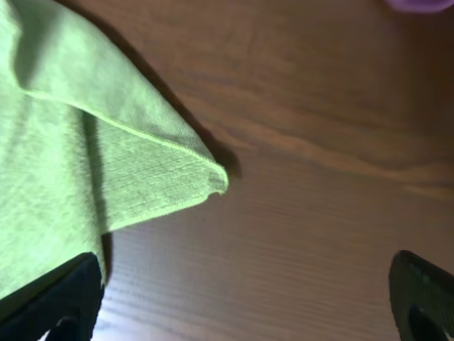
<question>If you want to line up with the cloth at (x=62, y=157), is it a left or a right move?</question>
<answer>Left.</answer>
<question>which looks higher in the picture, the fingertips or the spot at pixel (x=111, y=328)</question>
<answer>The fingertips.</answer>
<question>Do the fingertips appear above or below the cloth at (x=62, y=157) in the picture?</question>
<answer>Below.</answer>
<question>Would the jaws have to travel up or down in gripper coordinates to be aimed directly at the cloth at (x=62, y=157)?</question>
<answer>Down.</answer>
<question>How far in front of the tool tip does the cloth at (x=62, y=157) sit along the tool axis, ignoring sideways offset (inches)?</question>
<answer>Roughly 7.0 inches.</answer>
